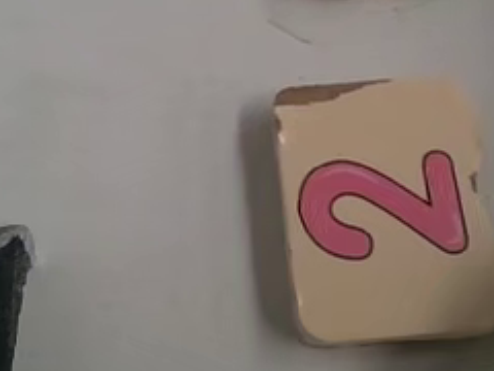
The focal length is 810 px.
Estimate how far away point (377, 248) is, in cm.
10.1
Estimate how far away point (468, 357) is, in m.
0.10
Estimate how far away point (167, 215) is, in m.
0.10
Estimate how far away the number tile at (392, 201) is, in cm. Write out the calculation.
Physical size: about 3.5 cm
Edge pixels: (379, 80), (407, 339)
Size in pixels = sqrt((407 - 379)^2 + (339 - 80)^2) = 261 px
Distance from the camera = focal length * physical size / size in pixels = 810 * 3.5 / 261 = 10.9 cm
